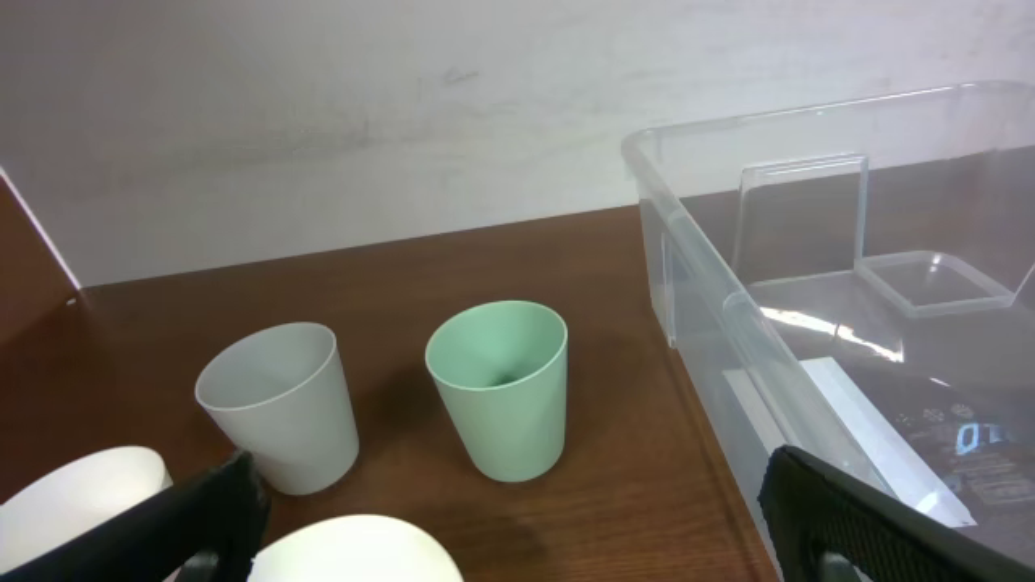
[request] An arrow in the image starts at the green cup at (502, 388) and ends at the grey cup at (283, 404). Ignoring vertical movement, which way does it point, left or right?
[reply] left
[request] If the arm is centered on the grey cup at (283, 404) and needs to be centered on the green cup at (502, 388), does it move right or left in the camera view?
[reply] right
